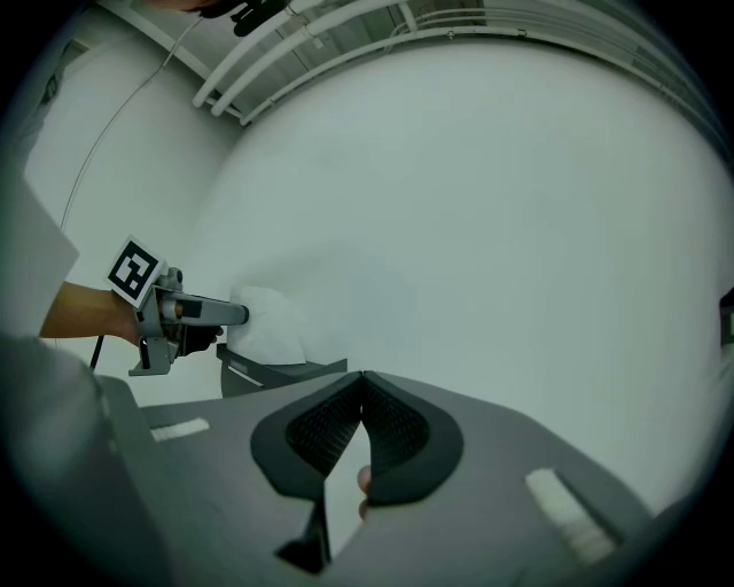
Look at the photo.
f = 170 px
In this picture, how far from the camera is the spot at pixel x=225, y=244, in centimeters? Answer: about 47.0 cm
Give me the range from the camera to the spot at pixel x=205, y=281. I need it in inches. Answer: about 19.0 in
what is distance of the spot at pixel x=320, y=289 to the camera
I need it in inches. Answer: about 11.4 in
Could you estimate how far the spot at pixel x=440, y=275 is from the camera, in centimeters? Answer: about 21.7 cm
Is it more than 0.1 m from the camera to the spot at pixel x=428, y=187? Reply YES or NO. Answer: YES
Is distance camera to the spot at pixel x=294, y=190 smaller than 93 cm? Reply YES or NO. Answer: YES
